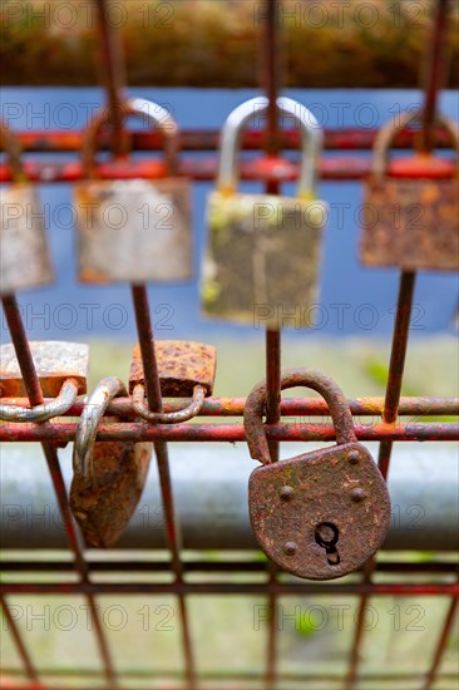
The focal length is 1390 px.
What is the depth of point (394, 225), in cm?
40.7
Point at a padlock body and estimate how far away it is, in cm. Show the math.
Position in the image: (317, 506)
Edge pixels: (252, 526), (388, 493)
Size in the image = sqrt((388 - 252)^2 + (526 - 493)^2) = 140 px
Actual size: about 4.9 cm
Distance from the camera = focal length * actual size / size in the image = 1390 * 4.9 / 140 = 48.7 cm
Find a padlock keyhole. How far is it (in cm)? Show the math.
Position in the image: (329, 541)
Edge pixels: (324, 522), (335, 565)
Size in the image = sqrt((335 - 324)^2 + (565 - 522)^2) = 44 px
Actual size: about 1.5 cm
Distance from the camera = focal length * actual size / size in the image = 1390 * 1.5 / 44 = 47.4 cm
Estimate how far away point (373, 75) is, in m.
0.427
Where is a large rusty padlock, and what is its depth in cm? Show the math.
Position in the image: (263, 233)
Edge pixels: (256, 319), (279, 98)
Size in the image = sqrt((279 - 256)^2 + (319 - 98)^2) = 222 px
Actual size: about 6.6 cm
Distance from the camera = focal length * actual size / size in the image = 1390 * 6.6 / 222 = 41.3 cm
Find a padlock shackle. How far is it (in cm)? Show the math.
Position in the image: (294, 382)
Edge pixels: (243, 423), (345, 398)
Size in the image = sqrt((345 - 243)^2 + (423 - 398)^2) = 105 px
Actual size: about 3.7 cm
Distance from the camera = focal length * actual size / size in the image = 1390 * 3.7 / 105 = 49.0 cm
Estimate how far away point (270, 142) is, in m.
0.424
